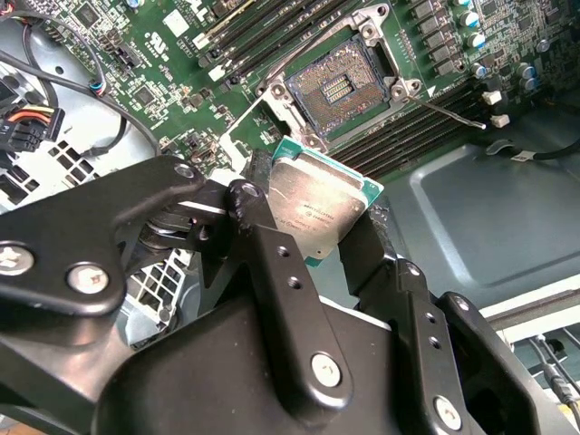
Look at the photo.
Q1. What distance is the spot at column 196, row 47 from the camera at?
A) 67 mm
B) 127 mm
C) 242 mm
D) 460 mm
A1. C) 242 mm

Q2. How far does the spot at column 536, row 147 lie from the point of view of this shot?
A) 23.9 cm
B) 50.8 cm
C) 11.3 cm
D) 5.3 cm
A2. A) 23.9 cm

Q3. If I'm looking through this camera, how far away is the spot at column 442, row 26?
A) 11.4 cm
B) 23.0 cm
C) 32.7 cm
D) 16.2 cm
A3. B) 23.0 cm

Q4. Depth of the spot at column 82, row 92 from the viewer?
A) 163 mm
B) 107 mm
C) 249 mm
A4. C) 249 mm

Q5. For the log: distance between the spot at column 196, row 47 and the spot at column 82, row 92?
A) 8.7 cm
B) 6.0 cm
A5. A) 8.7 cm

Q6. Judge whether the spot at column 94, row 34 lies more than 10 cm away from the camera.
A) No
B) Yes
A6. B) Yes

